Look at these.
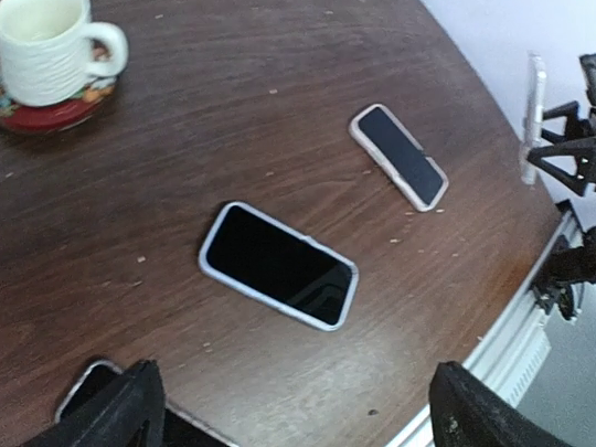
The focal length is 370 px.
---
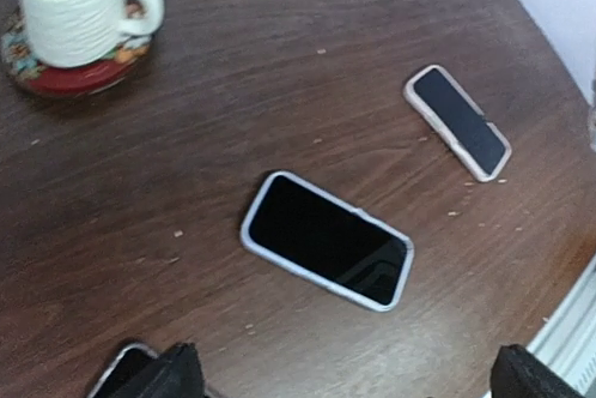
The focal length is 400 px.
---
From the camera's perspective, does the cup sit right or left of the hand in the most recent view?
left
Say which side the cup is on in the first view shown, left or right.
left
